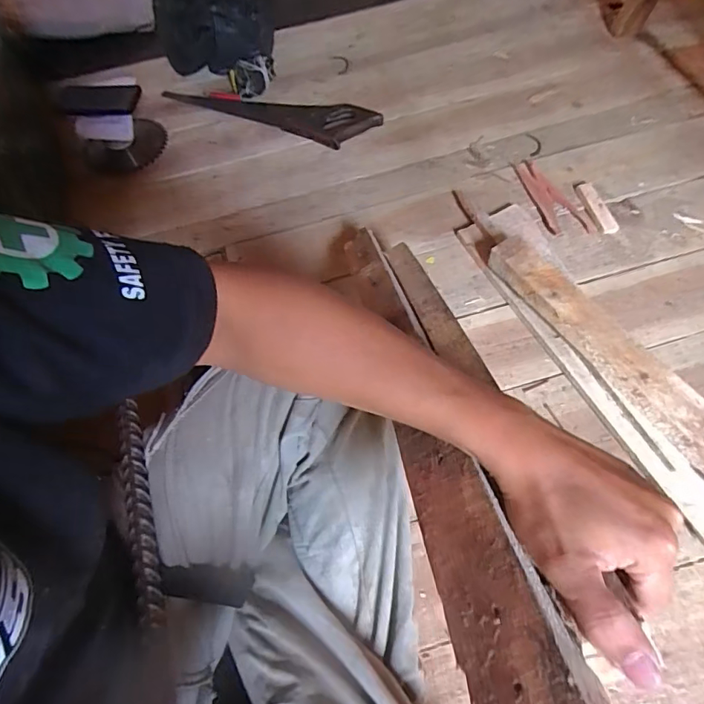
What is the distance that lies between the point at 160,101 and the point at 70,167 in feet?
0.808

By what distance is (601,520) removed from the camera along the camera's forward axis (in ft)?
0.816

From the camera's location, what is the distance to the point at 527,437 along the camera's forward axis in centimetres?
28.1

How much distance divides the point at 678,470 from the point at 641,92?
2.509 feet

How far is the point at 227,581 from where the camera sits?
0.460 metres

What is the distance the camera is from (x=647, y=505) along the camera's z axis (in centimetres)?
25.6

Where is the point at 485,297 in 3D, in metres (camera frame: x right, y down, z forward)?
(0.208, -0.085, 0.757)

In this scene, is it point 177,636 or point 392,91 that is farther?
point 392,91

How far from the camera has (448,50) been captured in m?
1.079

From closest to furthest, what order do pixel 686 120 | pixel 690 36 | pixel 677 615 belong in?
1. pixel 677 615
2. pixel 686 120
3. pixel 690 36

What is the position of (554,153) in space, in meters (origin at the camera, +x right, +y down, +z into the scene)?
(0.372, -0.366, 0.895)

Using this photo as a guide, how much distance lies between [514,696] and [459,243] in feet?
2.279

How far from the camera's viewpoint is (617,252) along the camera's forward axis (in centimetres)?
77.8

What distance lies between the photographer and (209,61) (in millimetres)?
1142

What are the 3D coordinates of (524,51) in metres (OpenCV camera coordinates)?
(0.381, -0.662, 1.072)

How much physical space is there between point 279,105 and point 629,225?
28.00 inches

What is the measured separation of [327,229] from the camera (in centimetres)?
84.5

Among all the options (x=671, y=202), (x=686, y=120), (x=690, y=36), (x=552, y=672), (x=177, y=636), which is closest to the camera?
(x=552, y=672)

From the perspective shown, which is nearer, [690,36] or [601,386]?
[601,386]

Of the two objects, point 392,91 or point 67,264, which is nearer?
point 67,264

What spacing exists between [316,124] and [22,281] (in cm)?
84.0

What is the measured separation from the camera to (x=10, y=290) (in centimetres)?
22.0

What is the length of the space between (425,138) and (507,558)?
87.8cm
